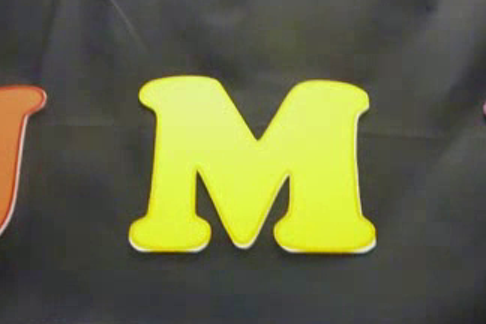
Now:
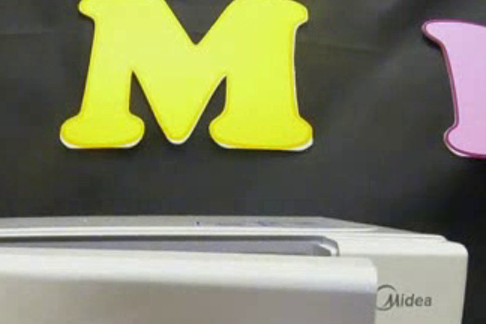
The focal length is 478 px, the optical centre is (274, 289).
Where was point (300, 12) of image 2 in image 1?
[361, 99]
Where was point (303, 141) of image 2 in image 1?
[366, 243]
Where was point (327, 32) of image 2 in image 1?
[388, 119]
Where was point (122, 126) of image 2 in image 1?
[189, 230]
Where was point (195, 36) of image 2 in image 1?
[257, 130]
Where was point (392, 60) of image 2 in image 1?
[454, 147]
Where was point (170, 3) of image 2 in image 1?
[230, 92]
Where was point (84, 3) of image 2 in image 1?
[144, 92]
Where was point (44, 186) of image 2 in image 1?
[116, 287]
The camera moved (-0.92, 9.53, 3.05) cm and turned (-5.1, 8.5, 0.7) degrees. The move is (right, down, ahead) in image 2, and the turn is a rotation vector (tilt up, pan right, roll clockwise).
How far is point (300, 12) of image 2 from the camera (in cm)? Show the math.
Match in image 1: (361, 99)
Lens distortion: too large to triangulate
Depth ≈ 61.1 cm
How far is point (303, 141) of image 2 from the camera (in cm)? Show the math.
Match in image 1: (366, 243)
Lens distortion: too large to triangulate
Depth ≈ 64.7 cm
